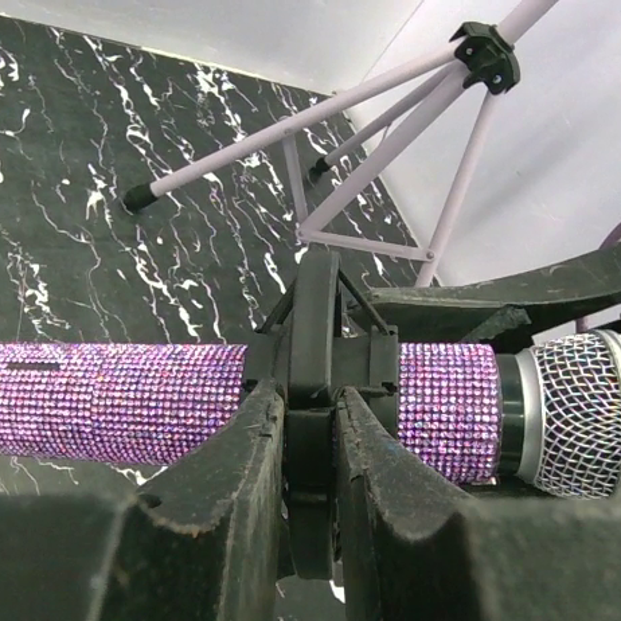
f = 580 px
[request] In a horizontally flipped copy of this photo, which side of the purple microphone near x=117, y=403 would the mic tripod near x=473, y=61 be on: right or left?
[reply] left
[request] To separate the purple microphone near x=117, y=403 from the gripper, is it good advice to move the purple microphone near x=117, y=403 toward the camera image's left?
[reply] yes
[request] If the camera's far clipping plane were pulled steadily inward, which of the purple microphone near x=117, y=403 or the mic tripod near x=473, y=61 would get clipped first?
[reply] the mic tripod
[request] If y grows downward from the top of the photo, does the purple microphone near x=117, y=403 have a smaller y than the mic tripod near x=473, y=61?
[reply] no
